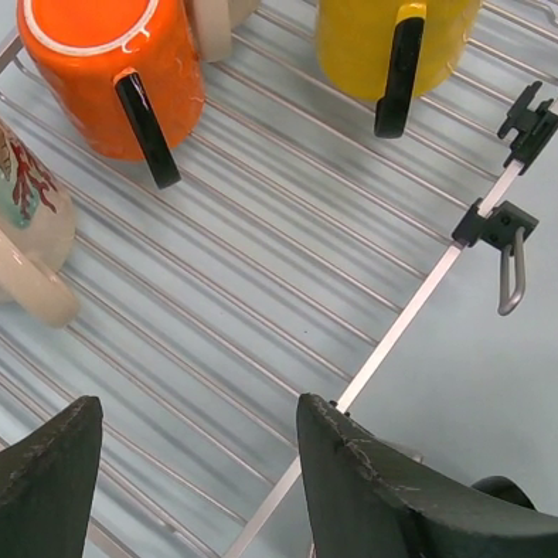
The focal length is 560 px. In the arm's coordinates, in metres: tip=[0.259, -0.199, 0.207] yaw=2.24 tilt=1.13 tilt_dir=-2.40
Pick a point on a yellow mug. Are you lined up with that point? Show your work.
Yellow mug: at (387, 50)
Spot straight below the gripper: (250, 450)
Gap right in the picture ≈ 0.083 m
Gap up in the picture ≈ 0.197 m
Picture right, in the arm's axes = (cos(yaw), sin(yaw)) = (cos(2.24), sin(2.24)) = (-0.620, 0.784)
Picture up, in the arm's axes = (-sin(yaw), cos(yaw)) = (-0.784, -0.620)
Move = gap right × picture right + gap up × picture up = 0.083 × (-0.620, 0.784) + 0.197 × (-0.784, -0.620) = (-0.206, -0.057) m
Goal = tip + move = (0.259, -0.199) + (-0.206, -0.057) = (0.053, -0.256) m
Length of the move = √((-0.206)² + (-0.057)²) = 0.214 m
Lined up (within 0.02 m)? 0.214 ≥ 0.02, so no
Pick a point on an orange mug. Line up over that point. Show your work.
Orange mug: at (119, 63)
Spot straight below the gripper: (250, 450)
Gap right in the picture ≈ -0.049 m
Gap up in the picture ≈ 0.178 m
Picture right, in the arm's axes = (cos(yaw), sin(yaw)) = (cos(2.24), sin(2.24)) = (-0.620, 0.784)
Picture up, in the arm's axes = (-sin(yaw), cos(yaw)) = (-0.784, -0.620)
Move = gap right × picture right + gap up × picture up = -0.049 × (-0.620, 0.784) + 0.178 × (-0.784, -0.620) = (-0.109, -0.149) m
Goal = tip + move = (0.259, -0.199) + (-0.109, -0.149) = (0.150, -0.348) m
Length of the move = √((-0.109)² + (-0.149)²) = 0.185 m
Lined up to begin with (within 0.02 m)? 0.185 ≥ 0.02, so no
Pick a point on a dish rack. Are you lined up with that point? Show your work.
Dish rack: at (242, 289)
Spot straight below the gripper: (250, 450)
Gap right in the picture ≈ -0.003 m
Gap up in the picture ≈ 0.103 m
Picture right, in the arm's axes = (cos(yaw), sin(yaw)) = (cos(2.24), sin(2.24)) = (-0.620, 0.784)
Picture up, in the arm's axes = (-sin(yaw), cos(yaw)) = (-0.784, -0.620)
Move = gap right × picture right + gap up × picture up = -0.003 × (-0.620, 0.784) + 0.103 × (-0.784, -0.620) = (-0.079, -0.066) m
Goal = tip + move = (0.259, -0.199) + (-0.079, -0.066) = (0.180, -0.265) m
Length of the move = √((-0.079)² + (-0.066)²) = 0.103 m
Lined up (within 0.02 m)? 0.103 ≥ 0.02, so no
